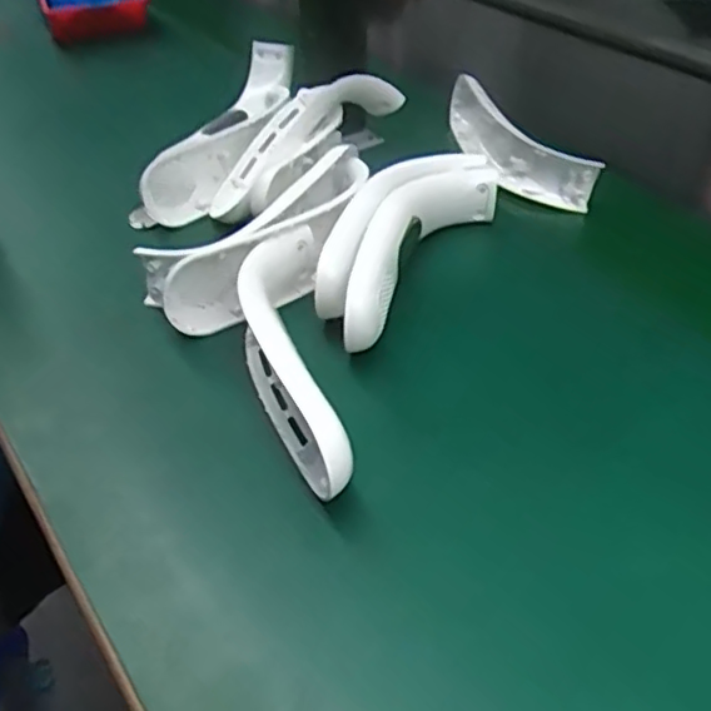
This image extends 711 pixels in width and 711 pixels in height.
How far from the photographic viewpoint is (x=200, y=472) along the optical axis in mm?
388

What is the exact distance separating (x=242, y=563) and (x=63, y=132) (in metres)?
0.685

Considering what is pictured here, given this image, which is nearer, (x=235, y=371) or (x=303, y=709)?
(x=303, y=709)

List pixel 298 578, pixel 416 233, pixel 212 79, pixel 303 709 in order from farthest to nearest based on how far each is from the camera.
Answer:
pixel 212 79 > pixel 416 233 > pixel 298 578 > pixel 303 709

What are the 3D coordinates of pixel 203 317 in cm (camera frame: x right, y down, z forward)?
(-9.6, -2.4, 47.9)

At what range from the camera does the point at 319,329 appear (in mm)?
484

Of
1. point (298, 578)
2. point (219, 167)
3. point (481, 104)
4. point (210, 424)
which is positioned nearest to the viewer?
point (298, 578)

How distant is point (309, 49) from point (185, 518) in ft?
1.569

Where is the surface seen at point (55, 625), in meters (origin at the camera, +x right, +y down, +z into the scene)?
(-0.448, 0.403, 1.139)

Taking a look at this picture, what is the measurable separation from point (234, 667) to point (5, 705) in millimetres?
922

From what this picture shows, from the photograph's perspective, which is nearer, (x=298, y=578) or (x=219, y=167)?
(x=298, y=578)

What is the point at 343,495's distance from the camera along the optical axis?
0.366m

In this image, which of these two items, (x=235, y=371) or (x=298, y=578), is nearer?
(x=298, y=578)

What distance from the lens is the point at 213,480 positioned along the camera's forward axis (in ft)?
1.248

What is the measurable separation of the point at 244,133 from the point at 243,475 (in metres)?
0.330

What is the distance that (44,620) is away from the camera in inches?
44.32

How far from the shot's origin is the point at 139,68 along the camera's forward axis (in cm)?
94.1

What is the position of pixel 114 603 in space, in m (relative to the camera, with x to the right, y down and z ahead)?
(-0.108, 0.111, 0.341)

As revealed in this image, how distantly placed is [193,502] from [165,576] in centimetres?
4.1

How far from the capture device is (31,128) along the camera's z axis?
31.39 inches

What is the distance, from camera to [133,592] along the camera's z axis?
0.342 meters

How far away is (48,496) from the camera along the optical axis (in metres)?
0.386

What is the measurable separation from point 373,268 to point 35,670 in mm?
978
